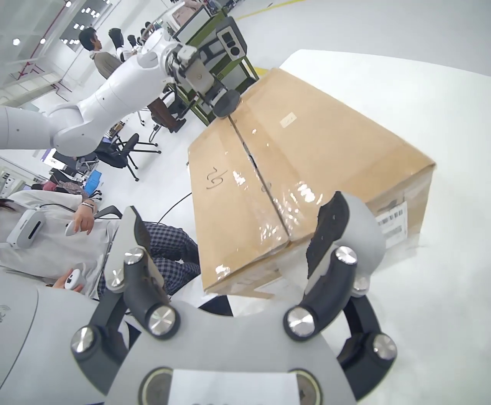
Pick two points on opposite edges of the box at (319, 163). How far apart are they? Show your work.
Physical span ≈ 25.2 cm
Endpoints: (195, 213), (394, 134)
Span in the image = √((394 − 195)² + (213 − 134)²) = 214 px
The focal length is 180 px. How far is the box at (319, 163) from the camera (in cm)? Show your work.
Distance = focal length × physical span / span in the image = 180 × 25.2 / 214 = 21.2 cm
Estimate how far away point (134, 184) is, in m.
2.873
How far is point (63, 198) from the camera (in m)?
0.814
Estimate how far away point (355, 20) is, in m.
1.558
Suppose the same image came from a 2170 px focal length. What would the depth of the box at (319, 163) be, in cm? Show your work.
Distance = focal length × physical span / span in the image = 2170 × 25.2 / 214 = 255.5 cm
